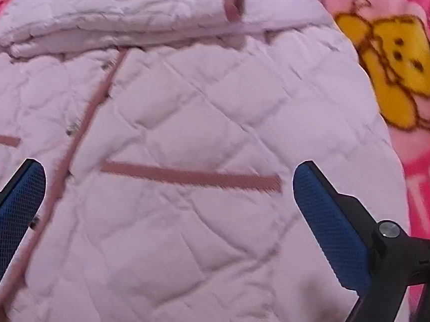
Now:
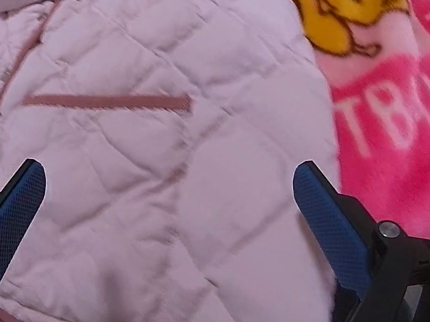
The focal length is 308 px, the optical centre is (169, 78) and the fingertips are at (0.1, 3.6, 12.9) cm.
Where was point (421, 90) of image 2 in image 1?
out of view
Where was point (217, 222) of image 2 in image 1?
[310, 299]
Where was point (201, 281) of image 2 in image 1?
out of view
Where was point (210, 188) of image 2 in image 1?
[305, 269]
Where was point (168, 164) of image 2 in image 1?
[265, 246]
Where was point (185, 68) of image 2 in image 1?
[274, 146]
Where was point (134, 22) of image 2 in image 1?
[214, 87]
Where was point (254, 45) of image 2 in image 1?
[338, 125]
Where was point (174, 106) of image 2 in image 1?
[266, 186]
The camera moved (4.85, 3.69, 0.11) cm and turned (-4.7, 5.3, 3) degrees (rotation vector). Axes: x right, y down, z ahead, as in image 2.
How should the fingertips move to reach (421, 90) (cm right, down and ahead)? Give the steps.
Same point in image 1: out of view, so can't triangulate
Depth ≈ 17.7 cm
Right of the camera ≈ 19.3 cm
Down from the camera ≈ 0.9 cm
Offset = (right, down, depth) − fingertips = (19.3, 0.9, 17.7) − (0.1, 3.6, 12.9) = (19.2, -2.7, 4.8) cm
Between the fingers? no
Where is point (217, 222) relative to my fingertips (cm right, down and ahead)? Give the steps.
Same point in image 1: (310, 299)
Lens distortion: too large to triangulate
Depth ≈ 13.7 cm
Right of the camera ≈ 2.3 cm
Down from the camera ≈ 7.0 cm
Offset = (right, down, depth) − fingertips = (2.3, 7.0, 13.7) − (0.1, 3.6, 12.9) = (2.2, 3.4, 0.8) cm
Between the fingers? no
